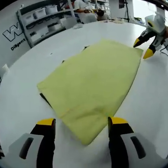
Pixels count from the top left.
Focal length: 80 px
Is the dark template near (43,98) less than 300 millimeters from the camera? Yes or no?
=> Yes.
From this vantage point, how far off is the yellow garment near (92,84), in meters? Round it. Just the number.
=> 0.17
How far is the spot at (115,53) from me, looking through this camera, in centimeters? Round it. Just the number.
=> 24
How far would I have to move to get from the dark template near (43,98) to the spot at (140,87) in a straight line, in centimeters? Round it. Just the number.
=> 25
